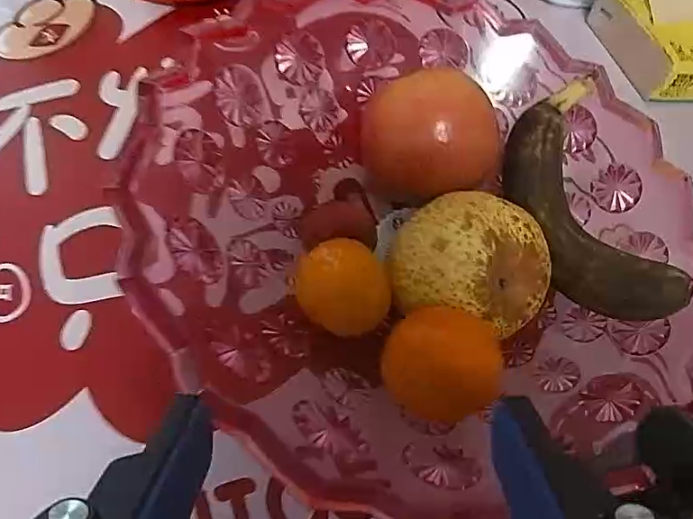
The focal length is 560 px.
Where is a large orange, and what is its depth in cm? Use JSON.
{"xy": [440, 365], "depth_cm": 19.5}
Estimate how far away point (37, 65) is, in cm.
29.0
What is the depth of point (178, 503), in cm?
9.5
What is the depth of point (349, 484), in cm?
15.5
